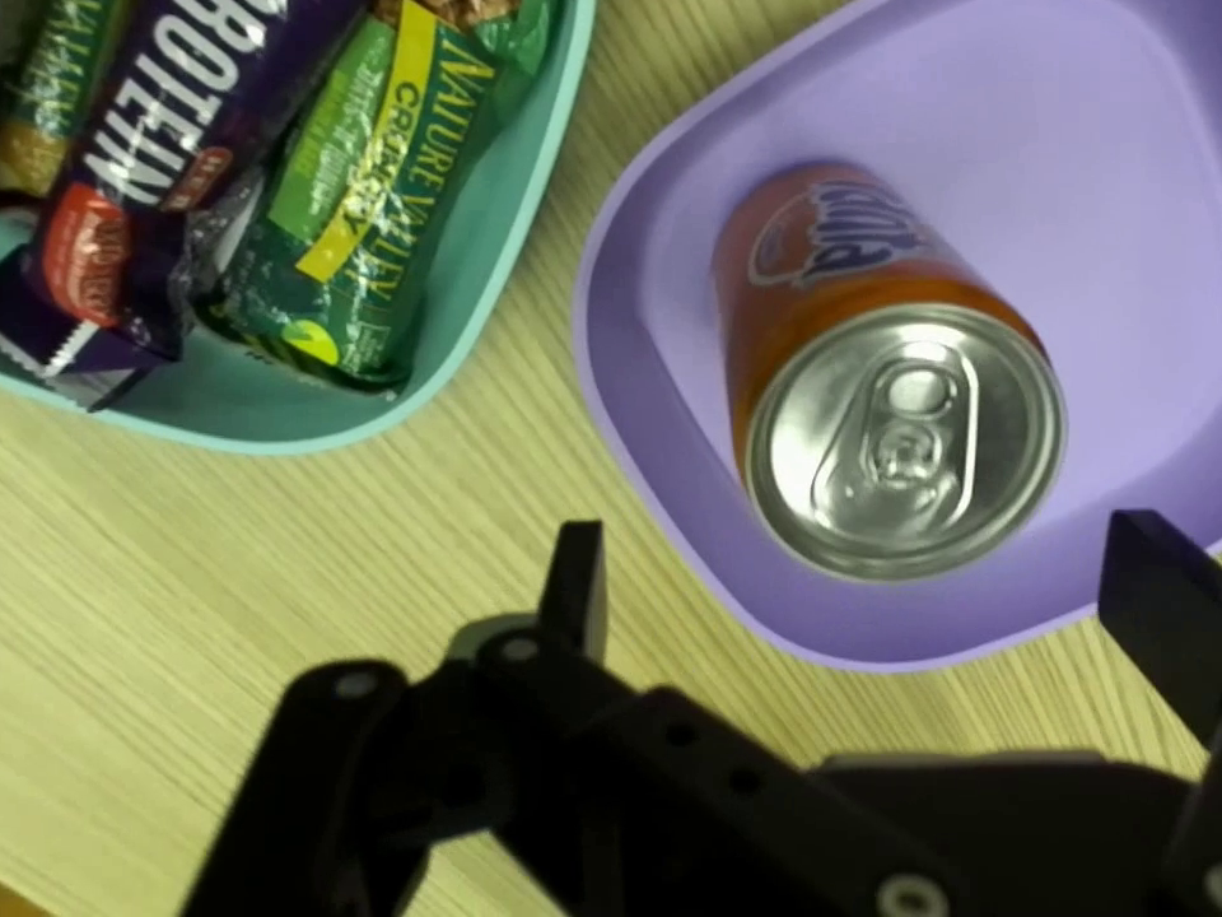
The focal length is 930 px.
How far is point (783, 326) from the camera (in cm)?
14.7
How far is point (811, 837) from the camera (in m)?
0.074
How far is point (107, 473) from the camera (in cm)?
27.5
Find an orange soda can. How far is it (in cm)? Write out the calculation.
Location: (895, 396)
Endpoints: (751, 497), (972, 271)
Apparent span = sqrt((972 - 751)**2 + (497 - 271)**2) = 316 px
Actual span ~ 4.9 cm
Distance = focal length * actual span / apparent span = 930 * 4.9 / 316 = 14.4 cm
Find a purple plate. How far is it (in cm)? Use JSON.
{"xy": [1105, 131], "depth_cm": 23.6}
